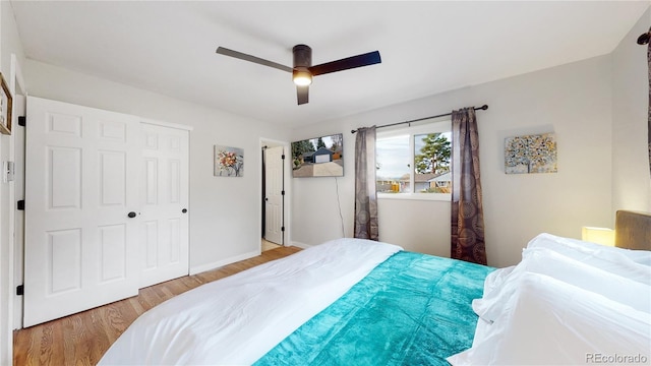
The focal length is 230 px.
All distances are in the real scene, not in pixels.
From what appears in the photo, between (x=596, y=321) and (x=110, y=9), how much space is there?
9.42 ft

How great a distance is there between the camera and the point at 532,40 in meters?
1.87

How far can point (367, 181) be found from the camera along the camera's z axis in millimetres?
3441

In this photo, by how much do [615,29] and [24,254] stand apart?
528 centimetres

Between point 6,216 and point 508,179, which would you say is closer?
point 6,216

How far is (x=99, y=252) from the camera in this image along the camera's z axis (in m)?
2.36

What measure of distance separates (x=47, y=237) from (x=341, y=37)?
10.6ft

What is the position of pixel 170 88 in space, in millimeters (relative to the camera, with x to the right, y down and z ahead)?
(-1895, -1149, 2760)

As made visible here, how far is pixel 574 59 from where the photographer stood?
2.13 metres

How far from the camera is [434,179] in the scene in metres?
3.02

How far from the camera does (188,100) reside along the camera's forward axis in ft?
10.2

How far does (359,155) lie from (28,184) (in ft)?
11.7

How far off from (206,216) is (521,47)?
13.5 feet

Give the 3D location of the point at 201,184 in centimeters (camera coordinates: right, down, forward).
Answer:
(-182, 2, 332)

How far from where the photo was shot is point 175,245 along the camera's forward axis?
3072mm

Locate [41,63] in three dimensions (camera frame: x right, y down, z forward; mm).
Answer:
(-2733, -1149, 2172)

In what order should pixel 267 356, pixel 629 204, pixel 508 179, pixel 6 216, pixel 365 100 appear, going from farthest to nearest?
1. pixel 365 100
2. pixel 508 179
3. pixel 629 204
4. pixel 6 216
5. pixel 267 356

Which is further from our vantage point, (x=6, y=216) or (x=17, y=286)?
(x=17, y=286)

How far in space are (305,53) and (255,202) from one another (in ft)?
9.00

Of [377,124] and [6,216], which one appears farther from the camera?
[377,124]

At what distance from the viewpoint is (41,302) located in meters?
2.07

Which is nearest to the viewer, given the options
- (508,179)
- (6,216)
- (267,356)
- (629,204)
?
(267,356)

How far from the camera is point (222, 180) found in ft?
11.6
